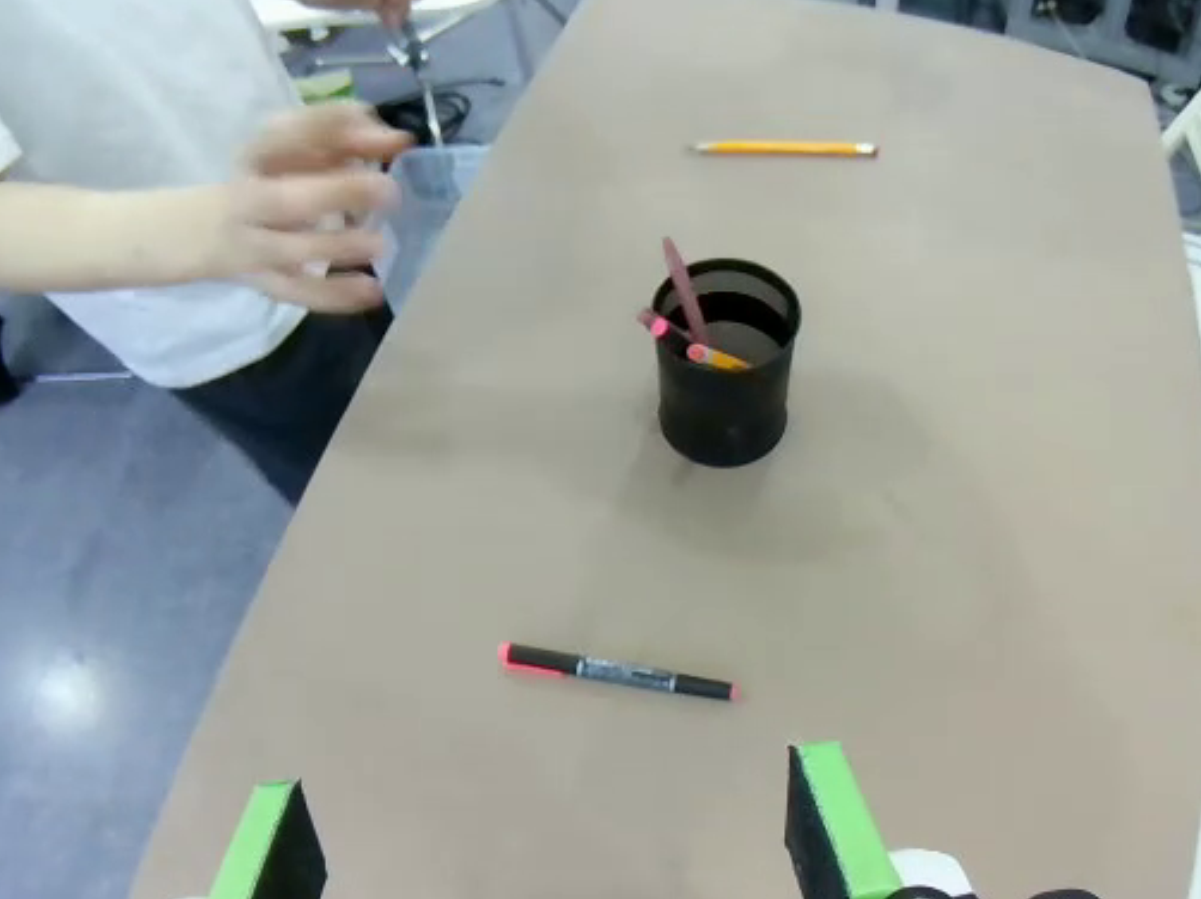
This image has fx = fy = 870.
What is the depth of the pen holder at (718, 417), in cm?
52.8
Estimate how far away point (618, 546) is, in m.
0.52
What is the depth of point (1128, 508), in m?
0.47
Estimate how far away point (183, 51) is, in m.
0.56
